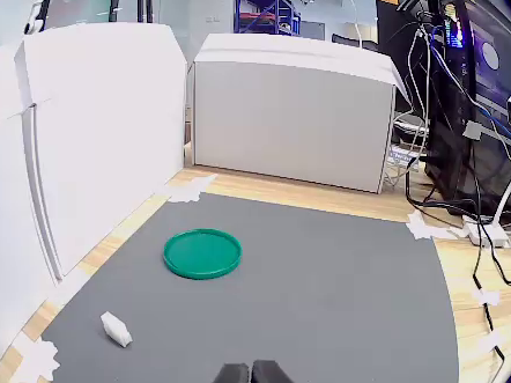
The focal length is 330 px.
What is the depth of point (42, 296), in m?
0.25
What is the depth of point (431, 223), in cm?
42.3
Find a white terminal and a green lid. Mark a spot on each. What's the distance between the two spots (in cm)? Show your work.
White terminal: pixel (117, 329), depth ≈ 22.2 cm
Green lid: pixel (202, 252), depth ≈ 35.7 cm
Offset across the image ≈ 7.3 cm
Depth offset = 35.7 − 22.2 = 13.5 cm
Straight-line distance = √(offset across the image² + depth offset²) = √(7.3² + 13.5²) = 15.3 cm
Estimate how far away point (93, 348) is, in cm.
21.4
